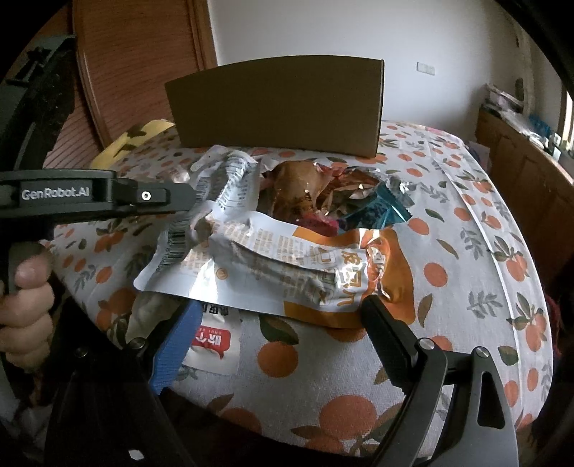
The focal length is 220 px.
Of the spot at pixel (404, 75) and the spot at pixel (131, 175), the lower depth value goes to the spot at pixel (131, 175).
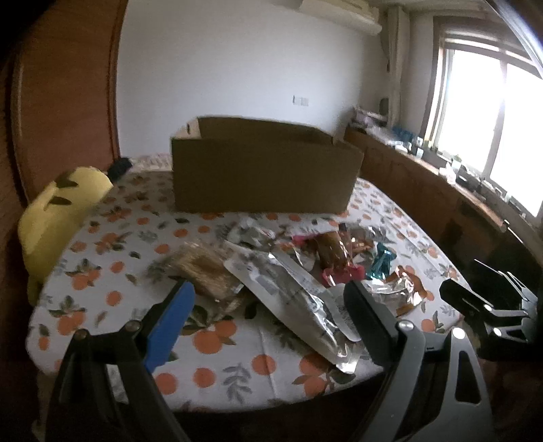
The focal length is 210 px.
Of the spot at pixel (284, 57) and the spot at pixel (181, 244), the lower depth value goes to the spot at pixel (181, 244).
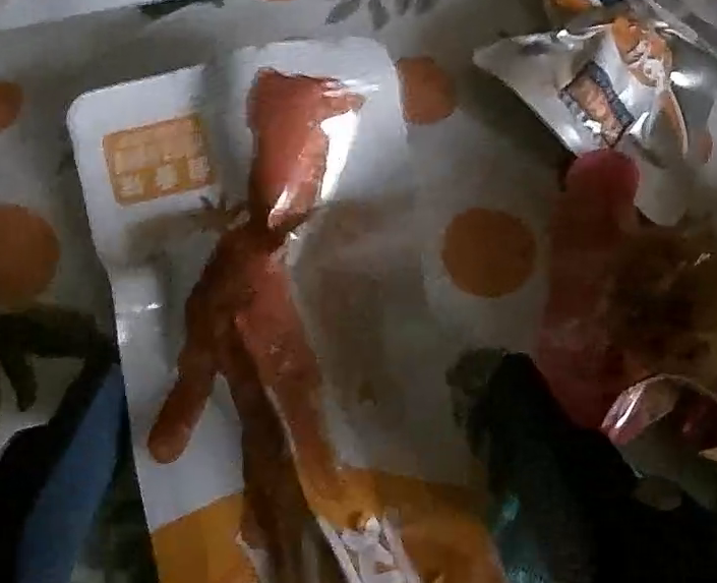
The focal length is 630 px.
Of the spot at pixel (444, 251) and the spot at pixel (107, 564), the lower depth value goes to the spot at pixel (107, 564).
